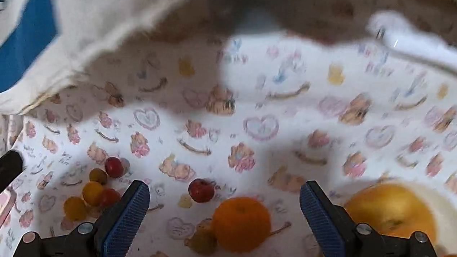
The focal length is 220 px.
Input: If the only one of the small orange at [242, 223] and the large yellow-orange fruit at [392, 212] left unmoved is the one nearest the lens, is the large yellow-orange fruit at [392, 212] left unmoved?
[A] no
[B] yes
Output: B
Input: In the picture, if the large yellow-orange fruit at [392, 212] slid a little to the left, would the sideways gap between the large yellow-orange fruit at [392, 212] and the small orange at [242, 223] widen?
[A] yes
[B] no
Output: B
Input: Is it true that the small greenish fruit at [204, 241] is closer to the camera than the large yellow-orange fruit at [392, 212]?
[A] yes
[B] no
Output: B
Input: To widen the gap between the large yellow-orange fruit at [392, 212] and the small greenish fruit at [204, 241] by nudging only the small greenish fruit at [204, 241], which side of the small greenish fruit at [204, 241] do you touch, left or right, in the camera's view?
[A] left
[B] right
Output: B
